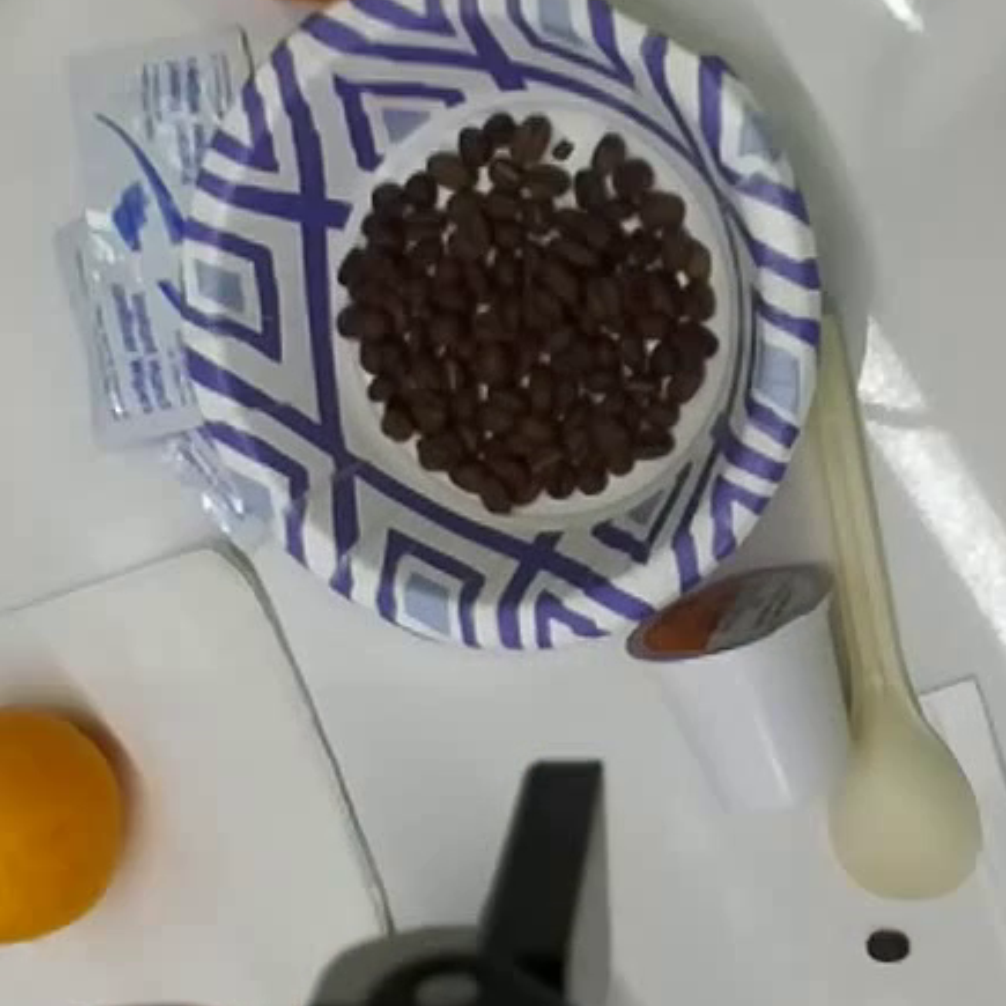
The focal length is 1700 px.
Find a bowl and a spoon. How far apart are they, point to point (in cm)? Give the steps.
Bowl: pixel (463, 40), depth ≈ 37.7 cm
Spoon: pixel (905, 815), depth ≈ 41.0 cm
Offset across the image ≈ 20.3 cm
Depth offset = 41.0 − 37.7 = 3.3 cm
Total distance = √(offset across the image² + depth offset²) = √(20.3² + 3.3²) = 20.6 cm
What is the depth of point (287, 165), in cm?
39.4
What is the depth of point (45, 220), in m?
0.442
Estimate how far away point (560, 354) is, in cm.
40.7
